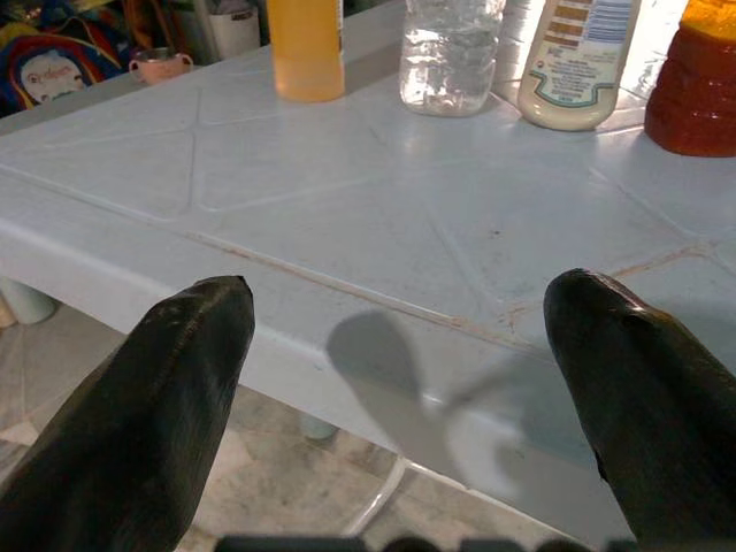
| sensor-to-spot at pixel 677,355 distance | 6.7 cm |
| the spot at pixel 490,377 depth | 14.3 cm |
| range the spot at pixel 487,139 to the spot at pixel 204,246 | 18.0 cm |
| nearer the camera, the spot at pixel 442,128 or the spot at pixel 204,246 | The spot at pixel 204,246 |
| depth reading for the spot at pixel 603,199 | 23.0 cm |
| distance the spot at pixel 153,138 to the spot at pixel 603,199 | 25.2 cm |
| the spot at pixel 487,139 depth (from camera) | 28.2 cm |
